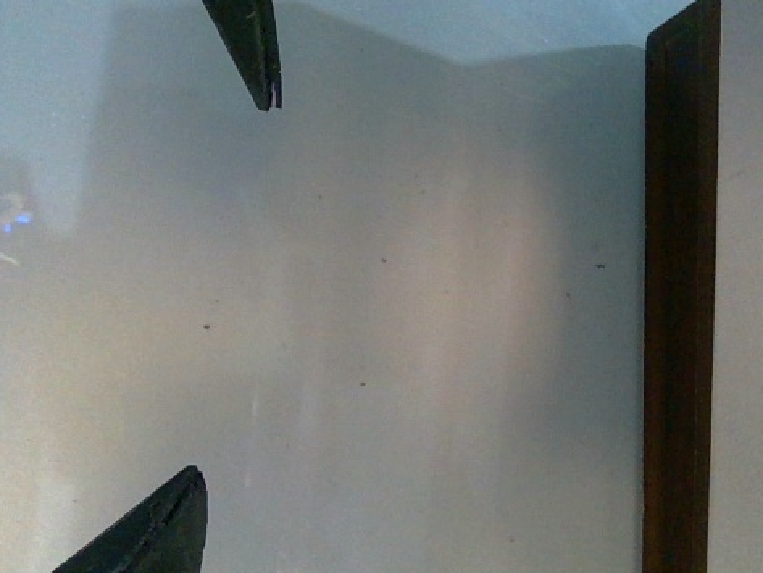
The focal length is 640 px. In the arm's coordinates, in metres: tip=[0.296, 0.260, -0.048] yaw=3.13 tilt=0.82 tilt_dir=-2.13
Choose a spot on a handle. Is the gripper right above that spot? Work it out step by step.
Handle: pixel (762, 354)
Spot straight below the gripper: (239, 457)
Error right in the picture ≈ 0.019 m
Error up in the picture ≈ 0.018 m
Picture right, in the arm's axes = (cos(yaw), sin(yaw)) = (cos(3.13), sin(3.13)) = (-1.000, 0.012)
Picture up, in the arm's axes = (-sin(yaw), cos(yaw)) = (-0.012, -1.000)
Move = error right × picture right + error up × picture up = 0.019 × (-1.000, 0.012) + 0.018 × (-0.012, -1.000) = (-0.019, -0.018) m
New position = tip + move = (0.296, 0.260) + (-0.019, -0.018) = (0.277, 0.242) m
Length of the move = √((-0.019)² + (-0.018)²) = 0.026 m
Lined up (within 0.02 m)? 0.026 ≥ 0.02, so no
